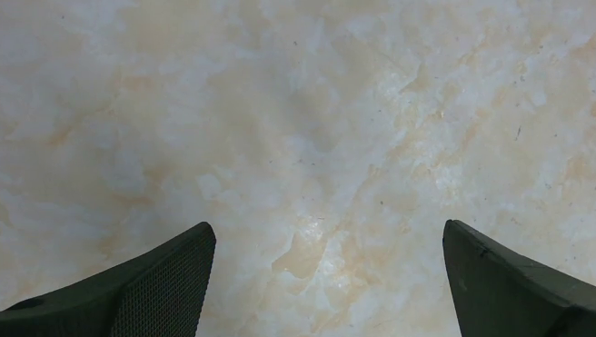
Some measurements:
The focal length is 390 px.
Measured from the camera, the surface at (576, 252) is 306 mm away.
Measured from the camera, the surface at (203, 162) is 259 mm away.
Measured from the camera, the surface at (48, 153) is 247 mm away.
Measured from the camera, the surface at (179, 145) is 256 mm away.
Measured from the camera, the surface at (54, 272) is 254 mm away.
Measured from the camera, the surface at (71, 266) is 255 mm away.
